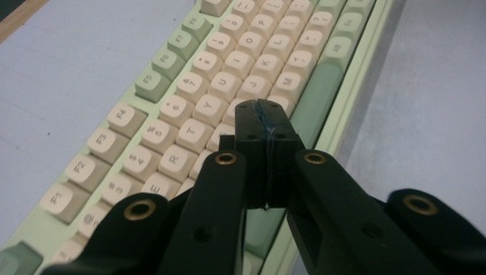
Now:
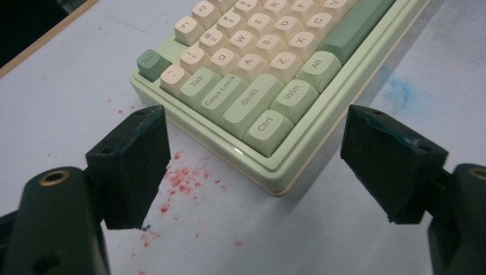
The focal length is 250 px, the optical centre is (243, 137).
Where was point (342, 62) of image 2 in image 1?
[262, 258]
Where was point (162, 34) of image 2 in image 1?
[43, 156]
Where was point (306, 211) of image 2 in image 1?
out of view
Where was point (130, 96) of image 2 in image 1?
out of view
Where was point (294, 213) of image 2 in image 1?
out of view
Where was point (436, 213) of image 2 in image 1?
on the gripper
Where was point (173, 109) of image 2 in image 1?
out of view
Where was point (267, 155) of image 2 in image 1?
out of view
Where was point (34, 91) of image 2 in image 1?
out of view
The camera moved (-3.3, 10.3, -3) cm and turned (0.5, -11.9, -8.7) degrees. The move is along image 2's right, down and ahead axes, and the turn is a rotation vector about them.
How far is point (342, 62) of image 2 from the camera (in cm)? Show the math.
Same point in image 1: (262, 258)
Lens distortion: small
Without the rotation = (262, 258) rotated by (-0.5, 11.9, 8.7) degrees = (296, 270)
Disparity in y = 270 − 62 = 208 px
Pixels from centre = 270 − 137 = 133 px
Depth = (focal length × move down − pixels from centre × move ahead) ÷ disparity = (250 × 10.3 − 133 × (-3)) ÷ 208 = (2575 − (-399)) ÷ 208 = 2974 ÷ 208 = 14.3 cm
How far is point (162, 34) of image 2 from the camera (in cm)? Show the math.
Same point in image 1: (43, 156)
Lens distortion: small
Without the rotation = (43, 156) rotated by (-0.5, 11.9, 8.7) degrees = (116, 133)
Disparity in y = 133 − 34 = 99 px
Pixels from centre = 133 − 137 = -4 px
Depth = (focal length × move down − pixels from centre × move ahead) ÷ disparity = (250 × 10.3 − (-4) × (-3)) ÷ 99 = (2575 − 12) ÷ 99 = 2563 ÷ 99 = 25.9 cm
